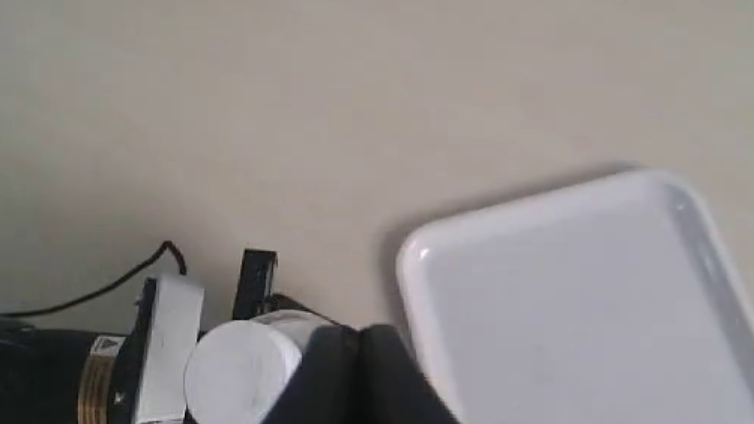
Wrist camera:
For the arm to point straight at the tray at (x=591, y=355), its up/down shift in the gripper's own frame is 18.7 centimeters down.
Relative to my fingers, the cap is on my left.
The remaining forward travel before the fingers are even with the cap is 13.0 centimeters.
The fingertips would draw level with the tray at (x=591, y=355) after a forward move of 28.4 centimeters.
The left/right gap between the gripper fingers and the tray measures 14.9 centimeters to the right.
